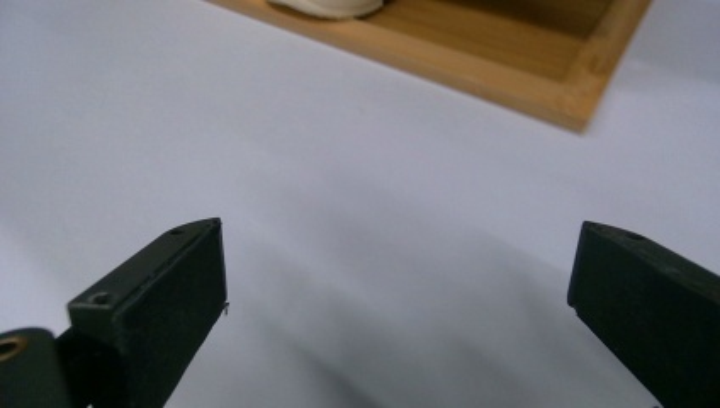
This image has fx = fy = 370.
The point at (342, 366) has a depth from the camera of 12.3 cm.
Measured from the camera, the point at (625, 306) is 7.5 cm away.
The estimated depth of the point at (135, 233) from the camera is 16.0 cm.
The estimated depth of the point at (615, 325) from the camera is 7.7 cm.
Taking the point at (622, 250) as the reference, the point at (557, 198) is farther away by 8.3 cm.
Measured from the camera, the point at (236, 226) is 15.9 cm away.
